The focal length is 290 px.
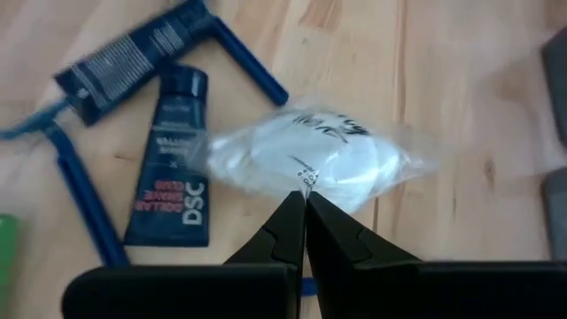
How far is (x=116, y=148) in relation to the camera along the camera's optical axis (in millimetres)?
174

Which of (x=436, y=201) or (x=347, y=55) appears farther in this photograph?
(x=347, y=55)

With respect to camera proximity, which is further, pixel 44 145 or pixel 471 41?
pixel 471 41

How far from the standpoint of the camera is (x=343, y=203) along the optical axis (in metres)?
0.18

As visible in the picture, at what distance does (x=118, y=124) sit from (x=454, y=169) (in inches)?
8.95

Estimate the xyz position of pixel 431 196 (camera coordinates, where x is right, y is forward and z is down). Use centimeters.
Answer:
(10.0, 19.3, 2.6)

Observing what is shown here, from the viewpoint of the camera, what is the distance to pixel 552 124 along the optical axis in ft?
0.76

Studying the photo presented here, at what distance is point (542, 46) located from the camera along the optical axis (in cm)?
26.1

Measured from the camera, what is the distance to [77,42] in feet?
0.64

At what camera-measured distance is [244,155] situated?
0.17 meters

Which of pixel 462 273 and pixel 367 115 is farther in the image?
pixel 367 115

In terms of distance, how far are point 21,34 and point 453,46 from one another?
325mm

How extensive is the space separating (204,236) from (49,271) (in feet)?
0.26

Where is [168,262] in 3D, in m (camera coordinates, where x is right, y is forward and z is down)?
(-0.062, 0.157, 0.057)

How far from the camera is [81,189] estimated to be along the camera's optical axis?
0.514 feet

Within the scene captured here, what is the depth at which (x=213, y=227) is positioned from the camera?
16.6cm

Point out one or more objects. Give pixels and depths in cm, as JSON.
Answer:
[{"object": "dark tube", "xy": [173, 164], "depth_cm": 16.2}, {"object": "packet", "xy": [306, 159], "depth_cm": 17.1}]

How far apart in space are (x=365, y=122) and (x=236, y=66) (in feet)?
0.33
